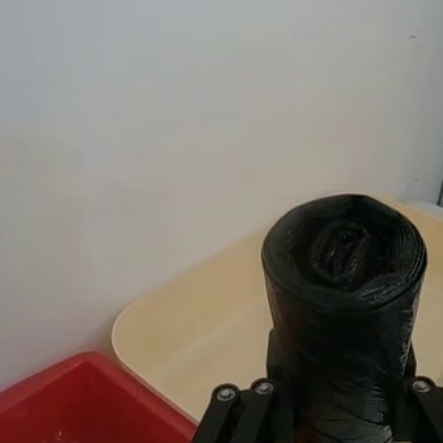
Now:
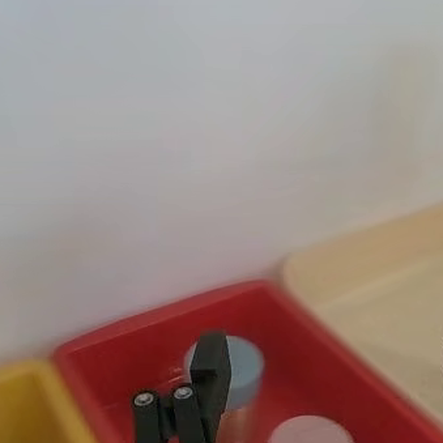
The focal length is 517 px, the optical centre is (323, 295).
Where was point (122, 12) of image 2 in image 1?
out of view
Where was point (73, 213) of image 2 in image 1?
out of view
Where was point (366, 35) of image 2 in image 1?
[204, 20]
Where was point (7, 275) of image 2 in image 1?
out of view
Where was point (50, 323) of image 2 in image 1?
out of view
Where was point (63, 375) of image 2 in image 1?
out of view
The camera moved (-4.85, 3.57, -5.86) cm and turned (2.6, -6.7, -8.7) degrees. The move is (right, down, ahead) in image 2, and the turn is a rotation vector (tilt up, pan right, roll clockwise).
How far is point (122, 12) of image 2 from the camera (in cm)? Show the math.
Same point in image 1: out of view, so can't triangulate
Estimated depth ≈ 28.6 cm
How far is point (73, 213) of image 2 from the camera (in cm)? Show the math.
Same point in image 1: out of view, so can't triangulate
Estimated depth ≈ 32.8 cm
